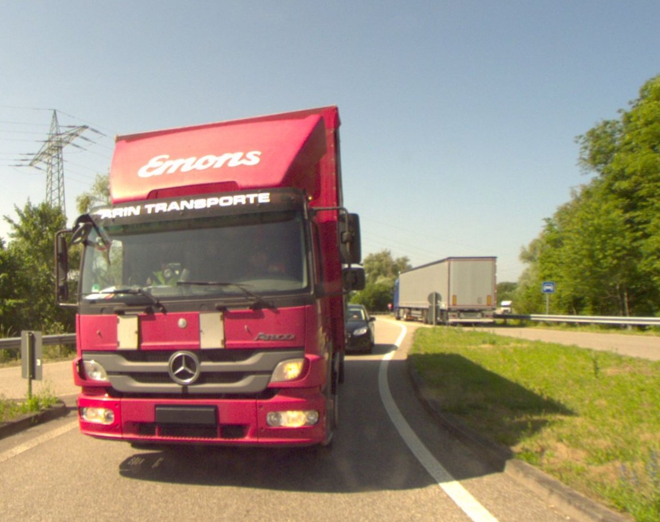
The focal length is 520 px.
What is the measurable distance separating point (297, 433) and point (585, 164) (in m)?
59.5

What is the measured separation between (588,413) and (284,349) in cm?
522

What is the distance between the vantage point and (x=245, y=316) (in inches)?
161

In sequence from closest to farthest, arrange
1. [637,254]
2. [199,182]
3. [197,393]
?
[197,393] < [199,182] < [637,254]

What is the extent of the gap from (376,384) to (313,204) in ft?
20.0

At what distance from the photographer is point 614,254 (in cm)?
3591

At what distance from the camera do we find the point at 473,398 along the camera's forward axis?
8639 mm

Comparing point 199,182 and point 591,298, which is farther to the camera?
point 591,298

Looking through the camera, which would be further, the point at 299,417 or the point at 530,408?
the point at 530,408

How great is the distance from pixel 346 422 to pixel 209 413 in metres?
3.67

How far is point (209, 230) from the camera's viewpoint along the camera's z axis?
169 inches

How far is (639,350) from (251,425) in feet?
55.4

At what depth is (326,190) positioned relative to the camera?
574 cm

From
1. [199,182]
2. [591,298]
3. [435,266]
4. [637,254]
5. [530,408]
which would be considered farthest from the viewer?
[637,254]

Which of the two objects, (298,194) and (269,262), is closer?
(298,194)

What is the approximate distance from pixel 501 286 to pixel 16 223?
26.7m

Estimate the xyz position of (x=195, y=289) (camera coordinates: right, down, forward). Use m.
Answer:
(-1.44, 0.29, 5.31)

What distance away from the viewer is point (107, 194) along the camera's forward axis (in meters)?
4.79

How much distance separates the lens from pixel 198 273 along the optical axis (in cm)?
549

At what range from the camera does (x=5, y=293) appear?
21602mm

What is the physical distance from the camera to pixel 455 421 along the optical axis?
688cm

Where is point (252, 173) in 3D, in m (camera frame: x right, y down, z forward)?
(-0.75, -0.79, 4.76)

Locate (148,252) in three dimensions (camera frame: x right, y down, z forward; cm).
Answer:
(-206, -11, 558)
